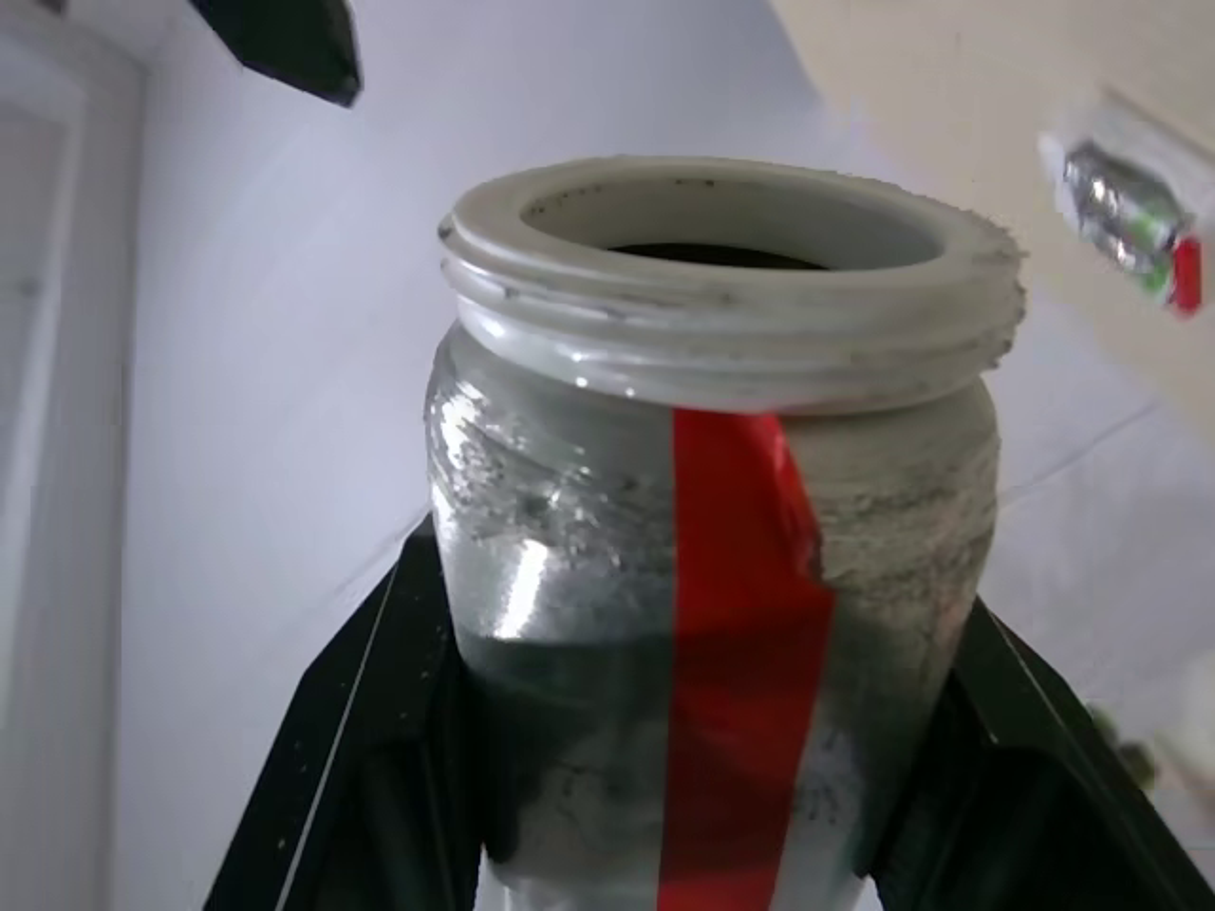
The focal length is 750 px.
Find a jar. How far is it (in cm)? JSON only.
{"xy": [665, 312], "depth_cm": 5.1}
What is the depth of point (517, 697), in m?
0.060
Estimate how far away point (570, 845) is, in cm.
6.5
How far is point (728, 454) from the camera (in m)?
0.053
